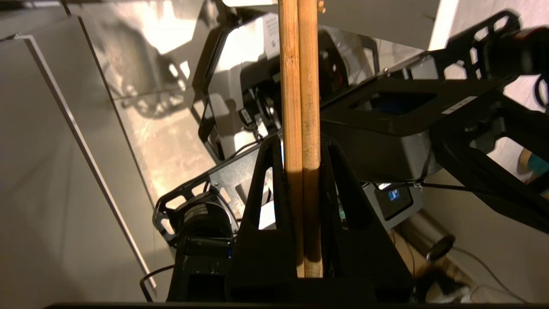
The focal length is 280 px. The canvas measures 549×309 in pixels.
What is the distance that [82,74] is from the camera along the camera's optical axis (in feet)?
2.04

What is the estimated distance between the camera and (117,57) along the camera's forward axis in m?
0.81

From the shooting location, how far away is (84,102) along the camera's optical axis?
57.6 cm

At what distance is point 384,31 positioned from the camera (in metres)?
0.24

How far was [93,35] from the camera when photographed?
0.75 metres

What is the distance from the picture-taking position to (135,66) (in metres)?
0.84

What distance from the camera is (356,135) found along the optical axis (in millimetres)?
367

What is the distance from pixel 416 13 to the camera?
8.10 inches

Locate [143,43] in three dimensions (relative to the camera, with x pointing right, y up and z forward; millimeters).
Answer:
(-379, 339, 808)

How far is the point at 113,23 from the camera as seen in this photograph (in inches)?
29.69
